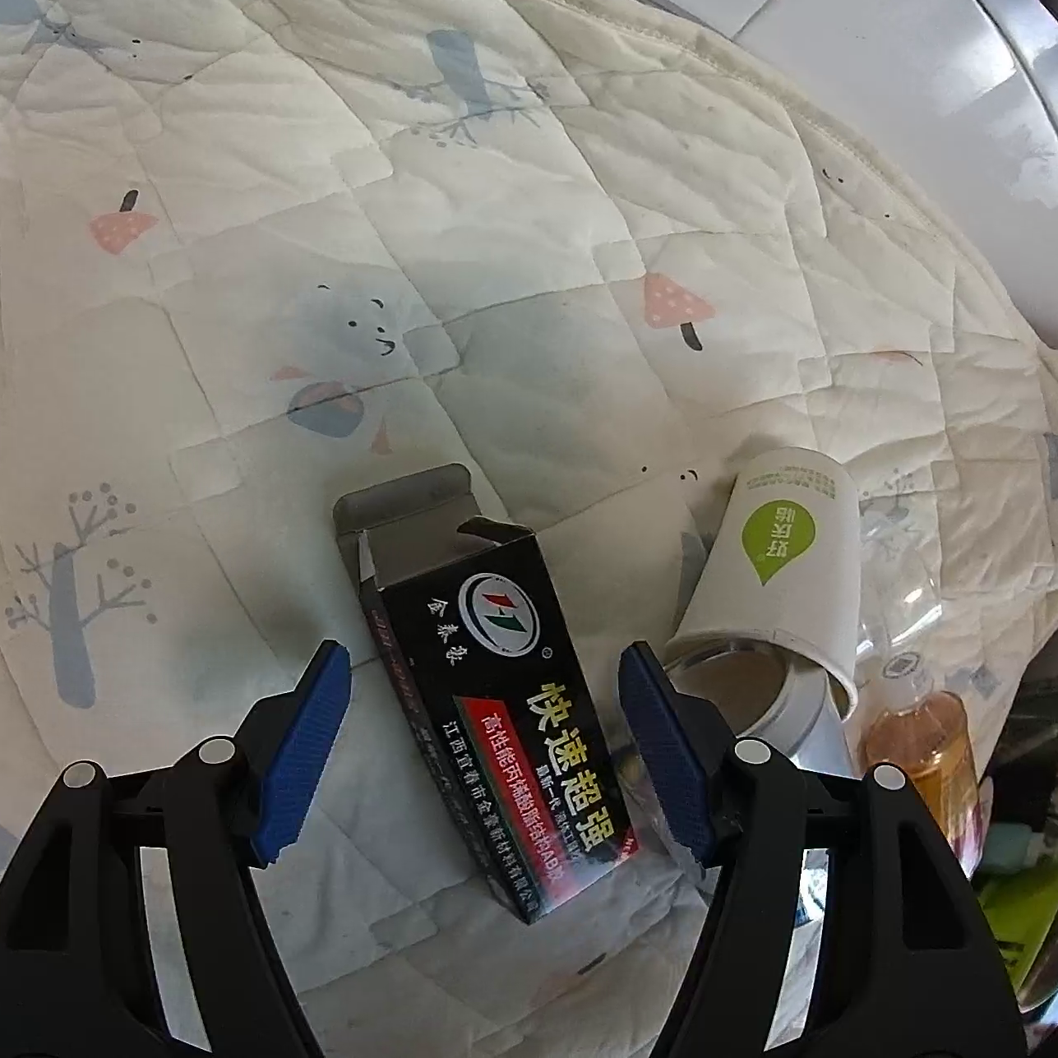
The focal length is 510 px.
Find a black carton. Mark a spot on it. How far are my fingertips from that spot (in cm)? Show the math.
Where the fingertips would meet: pixel (484, 652), depth ≈ 13.1 cm
Black carton: pixel (455, 592), depth ≈ 12.4 cm
Ahead = object depth - fingertip depth = 12.4 - 13.1 = -0.7 cm
Right of the fingertips ≈ -0.7 cm
Down from the fingertips ≈ -1.7 cm
Distance = √(ahead² + right² + down²) = √((-0.7)² + (-0.7)² + (-1.7)²) = 2.0 cm
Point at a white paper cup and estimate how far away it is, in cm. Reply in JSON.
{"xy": [779, 577], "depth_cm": 12.2}
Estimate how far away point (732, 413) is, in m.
0.182
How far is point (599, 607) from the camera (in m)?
0.158
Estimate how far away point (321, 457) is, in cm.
13.7
